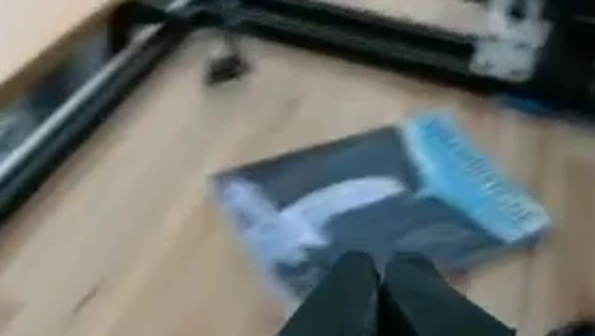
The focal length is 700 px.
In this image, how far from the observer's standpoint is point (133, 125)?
592 mm

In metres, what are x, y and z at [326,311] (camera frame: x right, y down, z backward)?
(0.003, 0.017, -0.081)

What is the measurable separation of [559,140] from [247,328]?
338mm

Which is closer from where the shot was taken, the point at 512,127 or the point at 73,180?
the point at 73,180

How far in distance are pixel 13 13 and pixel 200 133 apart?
0.977ft

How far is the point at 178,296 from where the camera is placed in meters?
0.46

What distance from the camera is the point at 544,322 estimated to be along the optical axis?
45.7 cm

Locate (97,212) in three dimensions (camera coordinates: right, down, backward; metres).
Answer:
(-0.146, 0.033, -0.513)

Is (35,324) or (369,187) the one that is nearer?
(35,324)

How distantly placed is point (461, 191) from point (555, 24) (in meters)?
0.18

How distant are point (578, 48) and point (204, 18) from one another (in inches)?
14.18

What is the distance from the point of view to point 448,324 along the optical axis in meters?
0.08

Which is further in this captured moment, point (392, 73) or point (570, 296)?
point (392, 73)

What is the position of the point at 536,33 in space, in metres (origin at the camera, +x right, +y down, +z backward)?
(0.235, -0.133, -0.675)

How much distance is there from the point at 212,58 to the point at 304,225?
227 mm

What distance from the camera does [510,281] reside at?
0.48m

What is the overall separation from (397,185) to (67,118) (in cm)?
27.0

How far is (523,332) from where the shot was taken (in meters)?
0.45

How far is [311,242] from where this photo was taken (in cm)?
49.1

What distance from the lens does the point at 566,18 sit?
22.61 inches

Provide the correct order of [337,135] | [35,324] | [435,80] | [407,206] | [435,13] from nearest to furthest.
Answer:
[35,324], [407,206], [337,135], [435,80], [435,13]

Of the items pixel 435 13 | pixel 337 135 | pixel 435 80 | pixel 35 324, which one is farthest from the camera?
pixel 435 13

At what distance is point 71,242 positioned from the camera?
1.606ft
